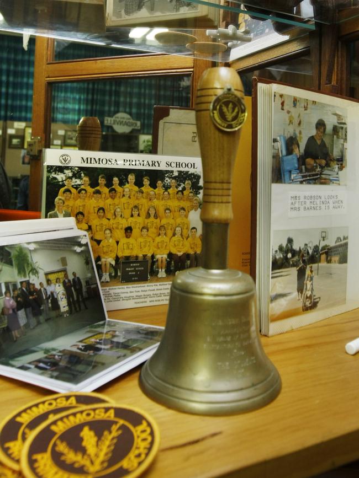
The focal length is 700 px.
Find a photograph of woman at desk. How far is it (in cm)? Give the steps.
Pixel: (307, 143)
Endpoints: (296, 97), (320, 184)
Span in the image = √((320 − 296)² + (184 − 97)²) = 90 px
Actual span ≈ 8.9 cm
Distance from the camera = focal length × actual span / span in the image = 700 × 8.9 / 90 = 69.2 cm
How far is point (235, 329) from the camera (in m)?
0.548
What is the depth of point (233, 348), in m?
0.546
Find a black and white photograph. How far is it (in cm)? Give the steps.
Pixel: (307, 270)
Endpoints: (279, 320), (332, 227)
Span in the image = √((332 − 279)² + (320 − 227)²) = 107 px
Actual span ≈ 10.7 cm
Distance from the camera = focal length × actual span / span in the image = 700 × 10.7 / 107 = 70.0 cm
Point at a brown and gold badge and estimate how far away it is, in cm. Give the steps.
Pixel: (228, 111)
Endpoints: (225, 90), (231, 130)
Span in the image = √((231 − 225)² + (130 − 90)²) = 40 px
Actual span ≈ 3.1 cm
Distance from the camera = focal length × actual span / span in the image = 700 × 3.1 / 40 = 54.2 cm
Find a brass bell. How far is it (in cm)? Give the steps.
Pixel: (214, 290)
Endpoints: (209, 412), (220, 67)
Span in the image = √((220 − 209)² + (412 − 67)²) = 345 px
Actual span ≈ 26.8 cm
Distance from the camera = focal length × actual span / span in the image = 700 × 26.8 / 345 = 54.4 cm
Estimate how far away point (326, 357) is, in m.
0.627
